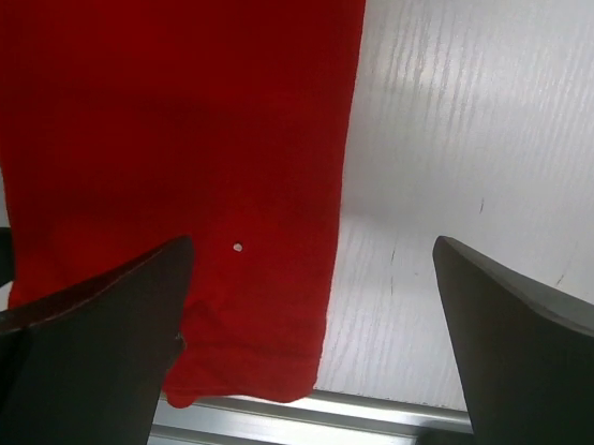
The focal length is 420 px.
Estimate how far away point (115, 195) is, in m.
0.195
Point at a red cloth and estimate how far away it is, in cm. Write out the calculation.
Pixel: (174, 101)
Opposite edges: (2, 173), (341, 173)
Size in pixels = 341 − 2 = 339 px
True size ≈ 15.4 cm
Depth = focal length × true size / size in pixels = 420 × 15.4 / 339 = 19.1 cm
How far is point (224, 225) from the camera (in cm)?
19.8
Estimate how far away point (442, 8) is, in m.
0.166
